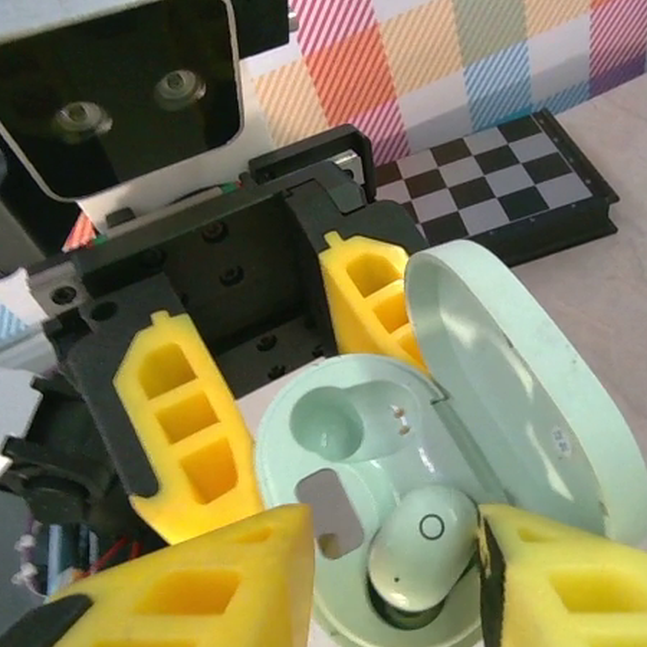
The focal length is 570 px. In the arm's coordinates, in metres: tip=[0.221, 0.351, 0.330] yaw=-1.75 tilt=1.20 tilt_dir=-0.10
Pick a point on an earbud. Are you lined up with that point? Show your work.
Earbud: pixel (420, 552)
Going straight down, the gripper lands at: (397, 536)
Error right in the picture ~ 0.003 m
Error up in the picture ~ -0.002 m
Picture right, in the arm's axes = (cos(yaw), sin(yaw)) = (cos(-1.75), sin(-1.75)) = (-0.178, -0.984)
Picture up, in the arm's axes = (-sin(yaw), cos(yaw)) = (0.984, -0.178)
Move = error right * picture right + error up * picture up = 0.003 * (-0.178, -0.984) + (-0.002) * (0.984, -0.178) = (-0.003, -0.003) m
New position = tip + move = (0.221, 0.351) + (-0.003, -0.003) = (0.218, 0.348) m
Length of the move = sqrt((-0.003)**2 + (-0.003)**2) = 0.004 m
Lined up (within 0.02 m)? 0.004 < 0.02, so yes
